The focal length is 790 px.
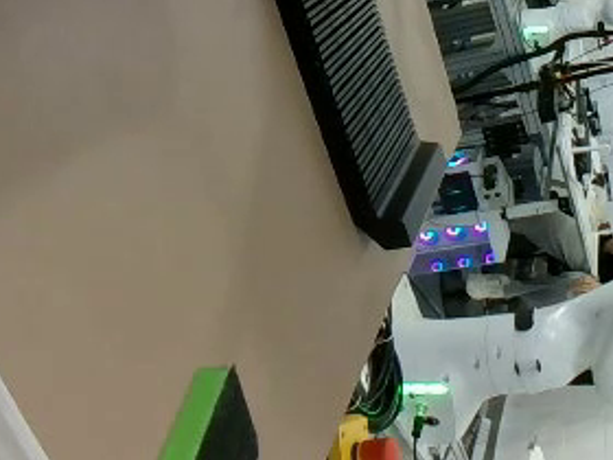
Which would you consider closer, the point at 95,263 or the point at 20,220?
the point at 20,220

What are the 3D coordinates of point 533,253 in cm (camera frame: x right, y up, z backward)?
(89.4, -10.0, -306.4)

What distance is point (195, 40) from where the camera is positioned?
0.544m

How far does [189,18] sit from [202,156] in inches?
3.81

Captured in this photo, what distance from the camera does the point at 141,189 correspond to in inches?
18.61

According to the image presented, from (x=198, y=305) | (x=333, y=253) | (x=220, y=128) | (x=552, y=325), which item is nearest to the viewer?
(x=198, y=305)

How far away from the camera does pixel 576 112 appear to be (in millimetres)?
2697

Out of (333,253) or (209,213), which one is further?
(333,253)

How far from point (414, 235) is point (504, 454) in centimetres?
83.5

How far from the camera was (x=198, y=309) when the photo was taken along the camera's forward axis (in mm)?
509

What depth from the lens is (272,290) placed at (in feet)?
1.959

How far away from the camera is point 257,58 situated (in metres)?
0.615

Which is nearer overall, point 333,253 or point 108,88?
point 108,88

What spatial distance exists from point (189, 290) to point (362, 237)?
28.1 centimetres

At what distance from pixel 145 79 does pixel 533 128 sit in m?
2.264

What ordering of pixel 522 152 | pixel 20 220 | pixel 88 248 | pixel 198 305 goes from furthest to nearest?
1. pixel 522 152
2. pixel 198 305
3. pixel 88 248
4. pixel 20 220

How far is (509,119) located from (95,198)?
2.384 metres

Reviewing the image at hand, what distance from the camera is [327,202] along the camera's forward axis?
698 mm

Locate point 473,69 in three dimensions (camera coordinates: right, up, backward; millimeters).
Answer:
(547, 529, -2532)

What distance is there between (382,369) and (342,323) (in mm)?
351

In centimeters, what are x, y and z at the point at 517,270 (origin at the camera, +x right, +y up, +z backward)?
(84.3, -17.1, -311.1)

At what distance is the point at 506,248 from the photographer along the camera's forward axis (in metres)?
3.019

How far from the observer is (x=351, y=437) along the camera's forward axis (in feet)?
2.795
